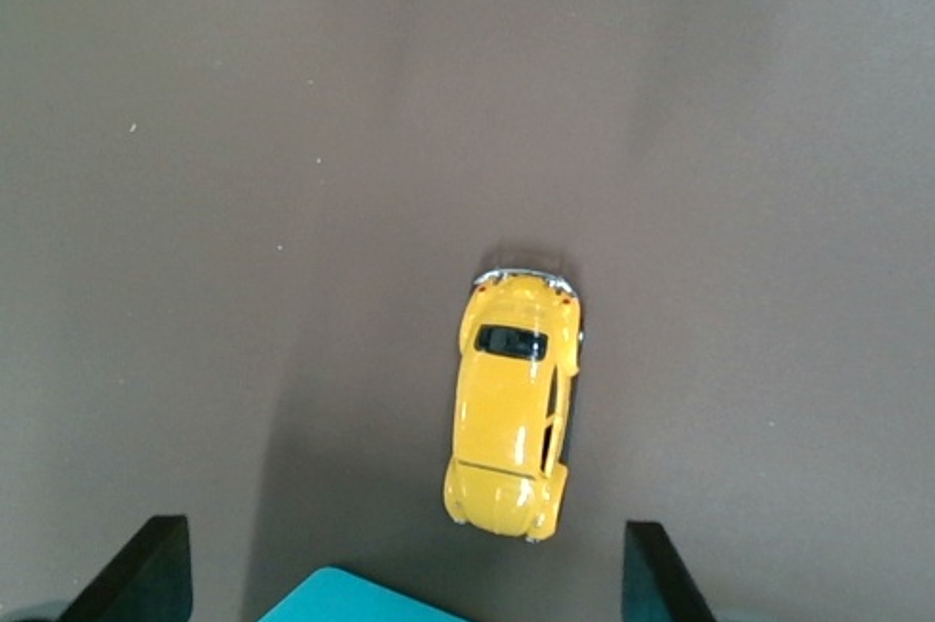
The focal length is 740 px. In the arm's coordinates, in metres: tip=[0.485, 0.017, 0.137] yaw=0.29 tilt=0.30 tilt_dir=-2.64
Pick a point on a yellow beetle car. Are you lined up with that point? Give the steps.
Yellow beetle car: pixel (519, 336)
Spot straight below the gripper: (516, 382)
Error right in the image ≈ -0.001 m
Error up in the image ≈ 0.016 m
Image right, in the arm's axes = (cos(yaw), sin(yaw)) = (cos(0.29), sin(0.29)) = (0.958, 0.286)
Image up, in the arm's axes = (-sin(yaw), cos(yaw)) = (-0.286, 0.958)
Move = error right · image right + error up · image up = -0.001 · (0.958, 0.286) + 0.016 · (-0.286, 0.958) = (-0.006, 0.015) m
New position = tip + move = (0.485, 0.017) + (-0.006, 0.015) = (0.479, 0.032) m
Length of the move = √((-0.006)² + 0.015²) = 0.016 m
Lined up (within 0.02 m)? 0.016 < 0.02, so yes
